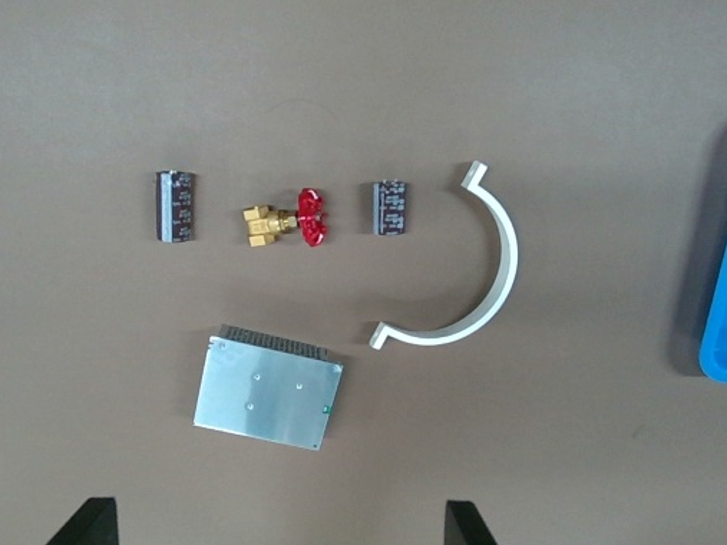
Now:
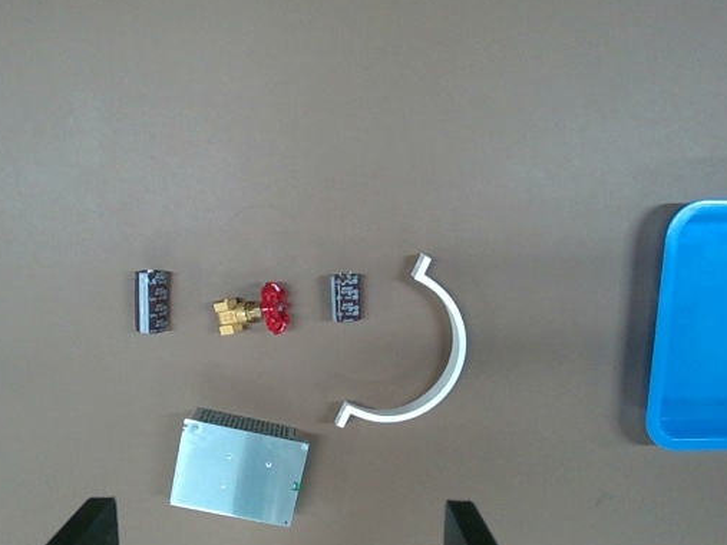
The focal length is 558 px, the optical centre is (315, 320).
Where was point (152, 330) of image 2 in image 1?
[176, 239]
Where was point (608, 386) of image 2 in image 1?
[663, 313]
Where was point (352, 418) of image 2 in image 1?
[388, 339]
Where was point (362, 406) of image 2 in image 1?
[399, 327]
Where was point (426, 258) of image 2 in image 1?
[481, 167]
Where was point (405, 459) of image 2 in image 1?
[441, 384]
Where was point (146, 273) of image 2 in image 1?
[169, 174]
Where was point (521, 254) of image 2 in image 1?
[585, 165]
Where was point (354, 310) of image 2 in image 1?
[399, 222]
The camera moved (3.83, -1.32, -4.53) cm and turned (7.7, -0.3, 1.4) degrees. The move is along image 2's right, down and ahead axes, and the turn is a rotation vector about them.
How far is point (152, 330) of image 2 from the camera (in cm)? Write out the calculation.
Match in image 1: (176, 239)
Lens distortion: small
Without the rotation = (176, 239) rotated by (-7.7, 0.3, -1.4) degrees = (179, 318)
Disparity in x = 179 - 152 = 27 px
Pixels from centre = 179 - 315 = -136 px
Depth = (focal length * move right - pixels from centre * move ahead) / disparity = (558 * 3.83 - (-136) * (-4.53)) / 27 = (2137.14 - 616.08) / 27 = 1521.06 / 27 = 56.3 cm
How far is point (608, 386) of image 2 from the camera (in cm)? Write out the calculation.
Match in image 1: (663, 313)
Lens distortion: small
Without the rotation = (663, 313) rotated by (-7.7, 0.3, -1.4) degrees = (670, 380)
Disparity in x = 670 - 608 = 62 px
Pixels from centre = 670 - 315 = 355 px
Depth = (focal length * move right - pixels from centre * move ahead) / disparity = (558 * 3.83 - 355 * (-4.53)) / 62 = (2137.14 - (-1608.15)) / 62 = 3745.29 / 62 = 60.4 cm
